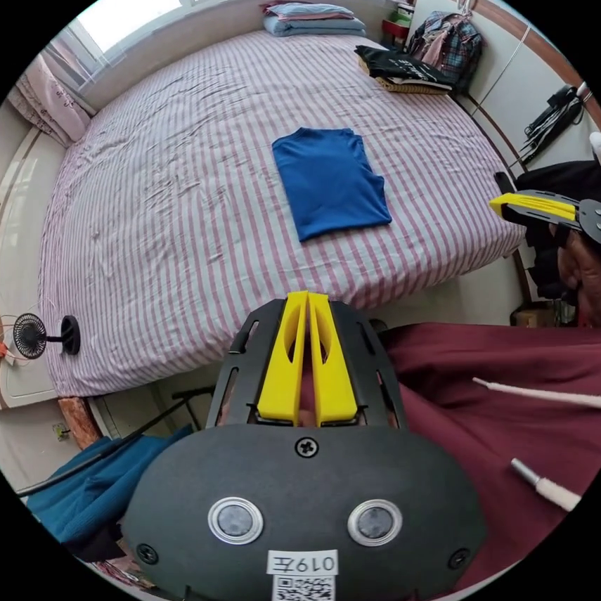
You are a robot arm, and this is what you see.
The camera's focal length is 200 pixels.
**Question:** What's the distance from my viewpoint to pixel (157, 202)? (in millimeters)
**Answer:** Around 550 mm

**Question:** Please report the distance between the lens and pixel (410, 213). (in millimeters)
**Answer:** Around 488 mm

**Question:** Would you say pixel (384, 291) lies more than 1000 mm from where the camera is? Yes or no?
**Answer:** No

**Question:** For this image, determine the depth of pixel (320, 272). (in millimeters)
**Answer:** Around 493 mm

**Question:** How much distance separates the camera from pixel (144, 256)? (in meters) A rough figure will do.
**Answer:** Around 0.54 m

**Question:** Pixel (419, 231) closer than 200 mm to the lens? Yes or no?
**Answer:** No

